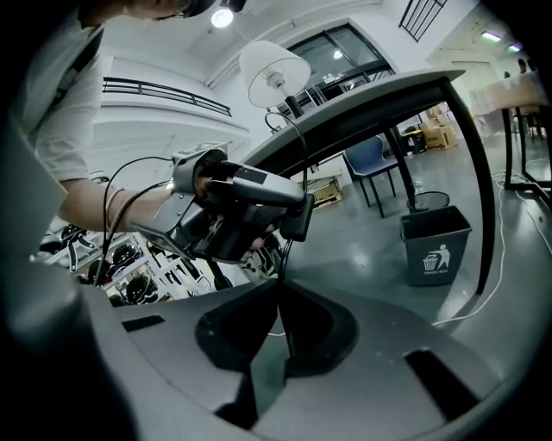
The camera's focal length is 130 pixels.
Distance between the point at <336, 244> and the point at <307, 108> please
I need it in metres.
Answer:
roughly 3.690 m
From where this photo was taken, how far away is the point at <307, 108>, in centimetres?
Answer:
Around 292.2 cm.
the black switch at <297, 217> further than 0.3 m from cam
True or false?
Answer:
False.
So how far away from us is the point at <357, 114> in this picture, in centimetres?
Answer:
21.4 cm, roughly.
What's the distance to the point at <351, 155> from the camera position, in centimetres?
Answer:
Roughly 121.0 cm from the viewpoint.
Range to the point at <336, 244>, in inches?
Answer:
The camera is 40.8 in from the point at <336, 244>.
